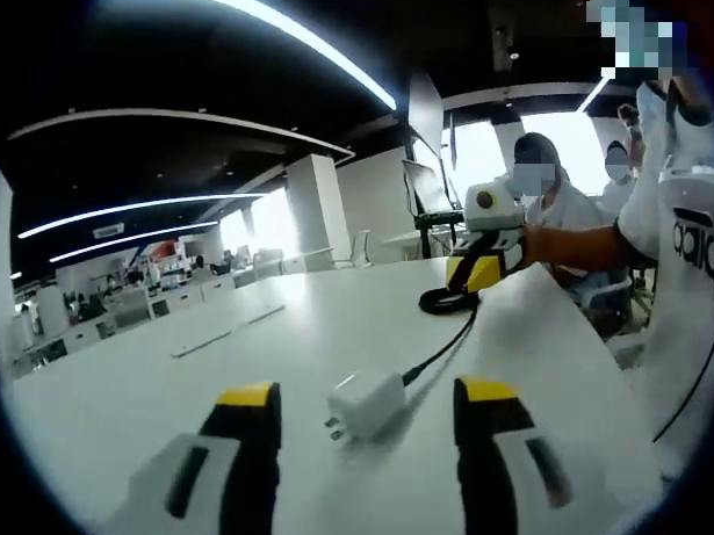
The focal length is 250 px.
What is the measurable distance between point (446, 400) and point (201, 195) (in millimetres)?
6137

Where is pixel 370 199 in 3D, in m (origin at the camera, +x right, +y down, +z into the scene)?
(0.311, -1.547, 5.391)

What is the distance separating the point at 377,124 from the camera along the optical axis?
393.6 cm

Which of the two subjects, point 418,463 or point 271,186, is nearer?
point 418,463

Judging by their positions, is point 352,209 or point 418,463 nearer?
point 418,463

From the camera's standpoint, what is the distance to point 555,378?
0.424 ft

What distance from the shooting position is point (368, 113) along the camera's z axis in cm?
354.5

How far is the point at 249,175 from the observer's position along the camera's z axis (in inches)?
187.73

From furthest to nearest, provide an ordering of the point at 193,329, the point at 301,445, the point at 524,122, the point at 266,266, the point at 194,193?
the point at 194,193
the point at 524,122
the point at 266,266
the point at 193,329
the point at 301,445

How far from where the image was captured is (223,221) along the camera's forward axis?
20.861 feet

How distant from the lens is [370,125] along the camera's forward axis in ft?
12.999

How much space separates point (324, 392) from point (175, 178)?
5.039 meters

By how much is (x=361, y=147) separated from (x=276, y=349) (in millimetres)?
5354

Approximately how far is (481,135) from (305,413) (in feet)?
17.323

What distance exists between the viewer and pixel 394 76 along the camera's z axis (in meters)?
2.599

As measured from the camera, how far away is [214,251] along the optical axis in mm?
6367

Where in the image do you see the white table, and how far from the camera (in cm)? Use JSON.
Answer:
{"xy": [275, 339], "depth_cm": 36.6}

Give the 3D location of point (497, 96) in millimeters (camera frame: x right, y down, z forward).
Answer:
(2388, -2937, 2914)

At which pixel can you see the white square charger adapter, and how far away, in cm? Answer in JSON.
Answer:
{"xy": [365, 407], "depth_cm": 13.1}
